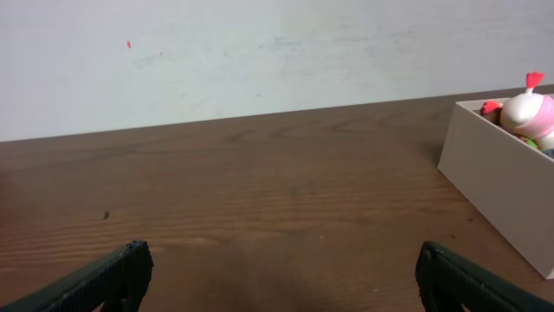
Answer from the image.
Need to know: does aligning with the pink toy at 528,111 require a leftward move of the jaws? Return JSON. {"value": false}
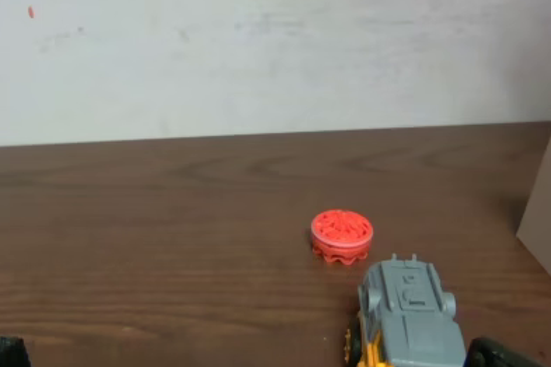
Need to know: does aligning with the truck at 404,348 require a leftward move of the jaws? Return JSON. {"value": false}
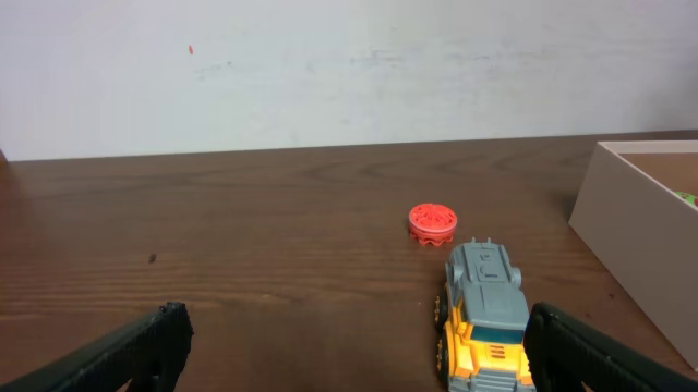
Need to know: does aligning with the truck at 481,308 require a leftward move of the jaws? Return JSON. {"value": false}
